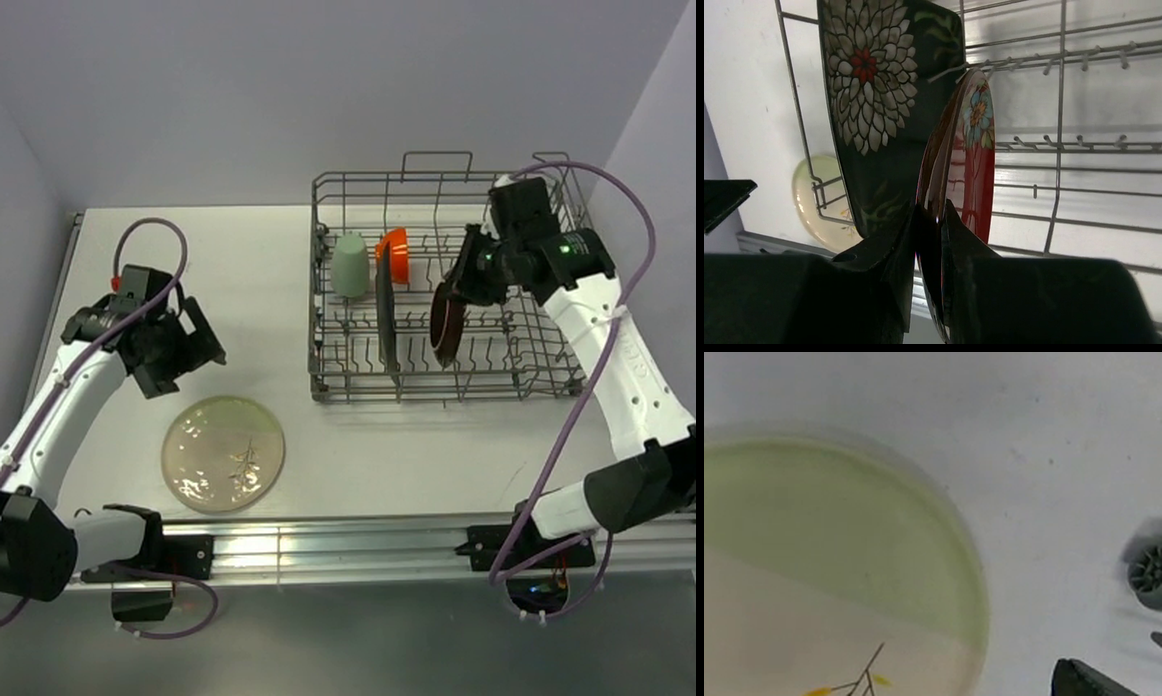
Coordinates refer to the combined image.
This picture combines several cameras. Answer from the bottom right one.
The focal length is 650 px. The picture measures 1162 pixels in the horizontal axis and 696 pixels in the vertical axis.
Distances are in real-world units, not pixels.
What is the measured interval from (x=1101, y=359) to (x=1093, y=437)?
0.034 m

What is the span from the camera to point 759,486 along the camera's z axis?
25.5 cm

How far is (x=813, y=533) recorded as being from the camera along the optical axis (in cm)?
27.0

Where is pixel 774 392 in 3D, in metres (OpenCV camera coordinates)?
(-0.061, -0.050, 0.249)

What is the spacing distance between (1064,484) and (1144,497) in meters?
0.048

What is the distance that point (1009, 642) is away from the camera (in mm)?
337

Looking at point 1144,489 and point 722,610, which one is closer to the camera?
point 722,610

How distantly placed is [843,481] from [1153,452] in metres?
0.154

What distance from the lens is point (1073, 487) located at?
31.3 cm

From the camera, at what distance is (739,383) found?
244mm

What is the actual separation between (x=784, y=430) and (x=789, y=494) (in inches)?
1.00

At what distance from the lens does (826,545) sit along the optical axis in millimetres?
274

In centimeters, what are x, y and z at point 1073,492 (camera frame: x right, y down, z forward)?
(6.7, -1.4, 31.4)

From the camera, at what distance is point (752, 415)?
0.818ft

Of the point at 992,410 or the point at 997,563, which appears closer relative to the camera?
the point at 992,410

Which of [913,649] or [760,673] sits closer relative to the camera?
[760,673]

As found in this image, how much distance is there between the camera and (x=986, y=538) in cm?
30.8
